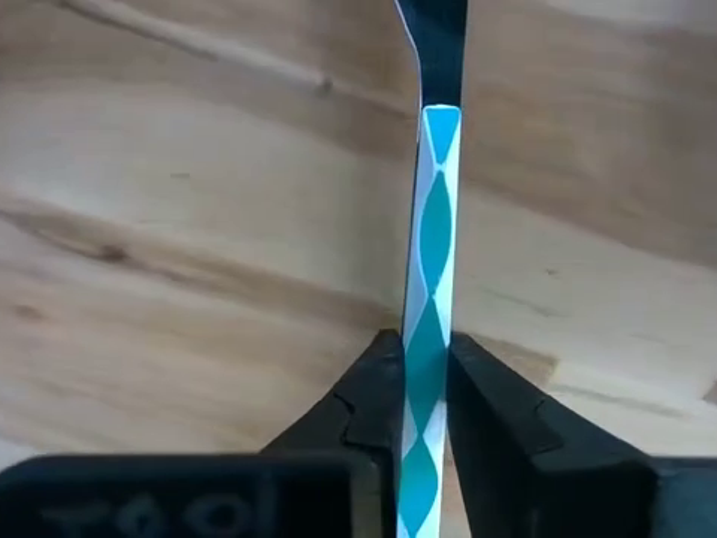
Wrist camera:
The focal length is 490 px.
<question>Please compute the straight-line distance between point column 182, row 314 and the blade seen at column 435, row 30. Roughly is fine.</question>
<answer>0.08 m</answer>
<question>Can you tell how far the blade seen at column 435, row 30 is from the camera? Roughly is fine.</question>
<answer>0.09 m</answer>
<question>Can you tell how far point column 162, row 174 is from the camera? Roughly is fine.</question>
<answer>0.10 m</answer>
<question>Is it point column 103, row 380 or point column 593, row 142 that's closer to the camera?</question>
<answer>point column 593, row 142</answer>
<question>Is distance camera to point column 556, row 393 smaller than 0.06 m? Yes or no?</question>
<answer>no</answer>
